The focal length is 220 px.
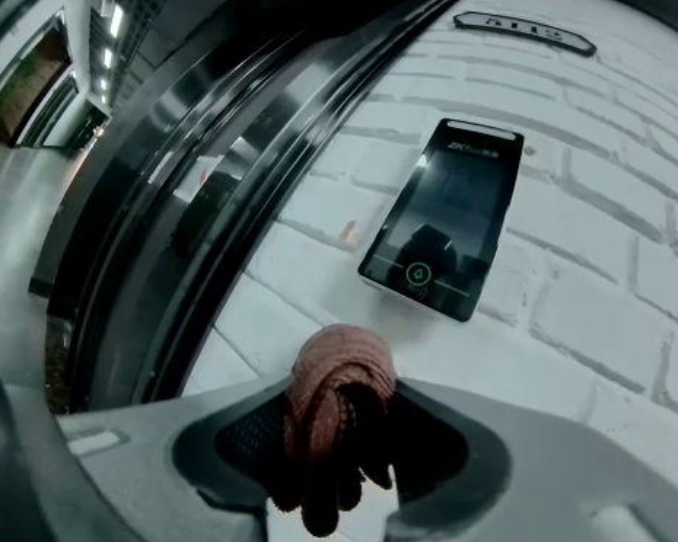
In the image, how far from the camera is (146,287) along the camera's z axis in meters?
0.20

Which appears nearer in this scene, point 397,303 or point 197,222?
point 397,303

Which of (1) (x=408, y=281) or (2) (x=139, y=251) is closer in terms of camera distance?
(1) (x=408, y=281)

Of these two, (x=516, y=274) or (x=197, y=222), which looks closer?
(x=516, y=274)

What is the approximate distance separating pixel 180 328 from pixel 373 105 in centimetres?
32.4

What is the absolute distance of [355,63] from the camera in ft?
0.71

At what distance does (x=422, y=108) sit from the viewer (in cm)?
20.0

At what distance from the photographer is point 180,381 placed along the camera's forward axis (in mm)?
187

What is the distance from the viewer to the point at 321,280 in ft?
0.58

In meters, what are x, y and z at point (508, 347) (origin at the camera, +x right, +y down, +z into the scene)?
(0.105, 0.048, 0.114)

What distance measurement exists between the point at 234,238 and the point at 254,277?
0.04 metres

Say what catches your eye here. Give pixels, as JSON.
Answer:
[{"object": "bunched reddish cloth", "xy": [339, 402]}]

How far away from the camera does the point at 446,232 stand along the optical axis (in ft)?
0.41

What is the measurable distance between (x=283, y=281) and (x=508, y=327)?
0.17 metres

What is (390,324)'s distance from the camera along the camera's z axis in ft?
0.48

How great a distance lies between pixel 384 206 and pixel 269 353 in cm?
15.5

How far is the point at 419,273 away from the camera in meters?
0.12

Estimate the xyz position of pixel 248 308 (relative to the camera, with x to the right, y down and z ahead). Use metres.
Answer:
(-0.083, 0.034, 0.193)
